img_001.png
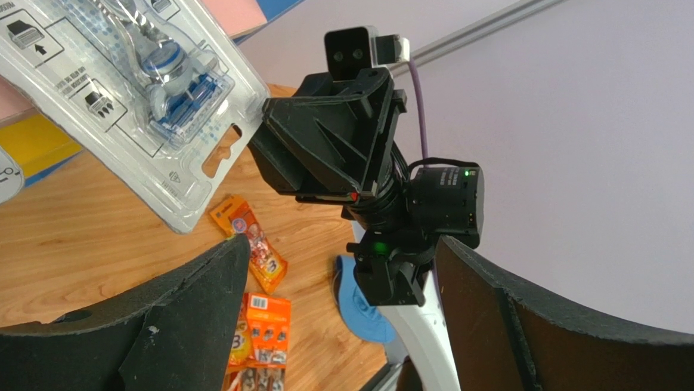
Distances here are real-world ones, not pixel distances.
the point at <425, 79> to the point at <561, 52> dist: 28 cm.
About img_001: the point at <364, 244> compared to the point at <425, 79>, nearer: The point at <364, 244>.
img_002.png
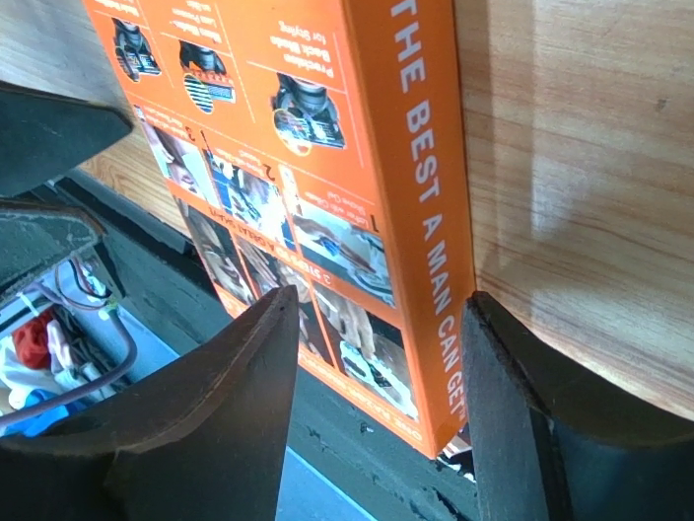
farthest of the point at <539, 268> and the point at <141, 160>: The point at <141, 160>.
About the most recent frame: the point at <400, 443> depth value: 26 cm.
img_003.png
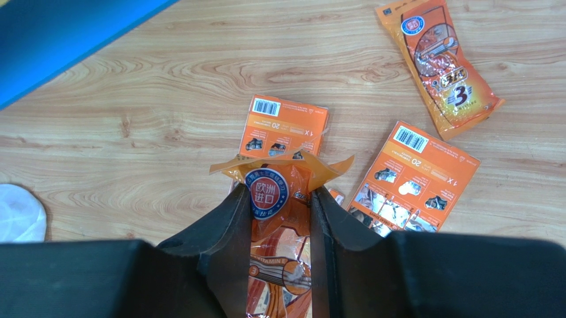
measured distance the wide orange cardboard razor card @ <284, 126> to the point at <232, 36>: 16 cm.
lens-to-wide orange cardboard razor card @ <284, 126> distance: 36 cm.
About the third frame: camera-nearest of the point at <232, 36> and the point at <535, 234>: The point at <535, 234>.
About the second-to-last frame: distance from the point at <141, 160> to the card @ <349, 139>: 20 cm.
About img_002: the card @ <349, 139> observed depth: 11 cm.
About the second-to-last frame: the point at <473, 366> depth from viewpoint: 12 cm.
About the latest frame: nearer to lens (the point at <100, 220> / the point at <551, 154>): The point at <551, 154>.
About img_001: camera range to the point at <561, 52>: 75 cm.
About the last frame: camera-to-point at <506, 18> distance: 34 cm.
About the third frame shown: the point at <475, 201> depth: 33 cm.
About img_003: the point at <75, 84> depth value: 47 cm.
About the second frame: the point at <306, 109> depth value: 12 cm.
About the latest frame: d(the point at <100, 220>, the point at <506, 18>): 63 cm.
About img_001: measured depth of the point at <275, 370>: 66 cm.
